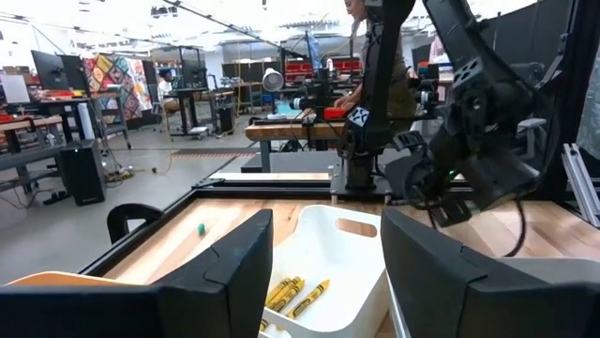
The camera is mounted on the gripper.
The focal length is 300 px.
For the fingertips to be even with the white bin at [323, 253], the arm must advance 0.250 metres.
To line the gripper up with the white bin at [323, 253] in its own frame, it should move 0.018 metres to the right and 0.187 metres down.
